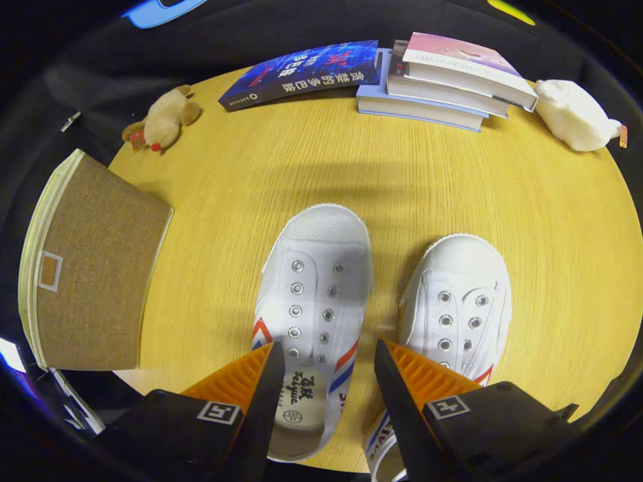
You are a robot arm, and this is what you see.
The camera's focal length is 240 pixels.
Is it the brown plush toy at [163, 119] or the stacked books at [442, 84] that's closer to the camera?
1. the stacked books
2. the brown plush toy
1
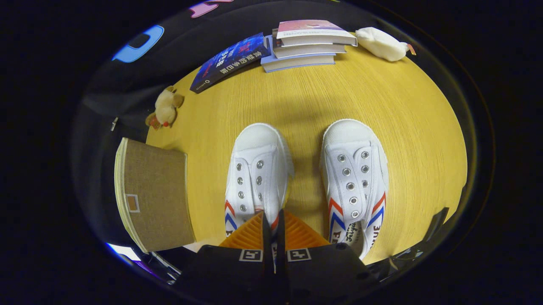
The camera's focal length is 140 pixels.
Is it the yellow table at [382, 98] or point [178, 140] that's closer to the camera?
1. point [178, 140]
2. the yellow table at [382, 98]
2
